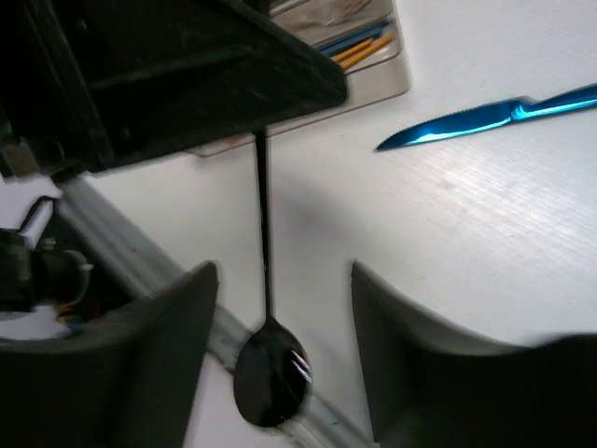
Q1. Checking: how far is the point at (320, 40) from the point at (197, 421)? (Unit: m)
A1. About 0.394 m.

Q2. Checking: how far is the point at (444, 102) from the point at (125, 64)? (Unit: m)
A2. About 0.267 m.

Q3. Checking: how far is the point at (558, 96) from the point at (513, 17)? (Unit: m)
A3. About 0.077 m.

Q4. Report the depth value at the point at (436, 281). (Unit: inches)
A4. About 11.5 in.

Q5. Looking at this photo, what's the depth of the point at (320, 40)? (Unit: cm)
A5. About 35.2 cm.

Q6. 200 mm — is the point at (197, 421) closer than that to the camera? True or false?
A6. False.

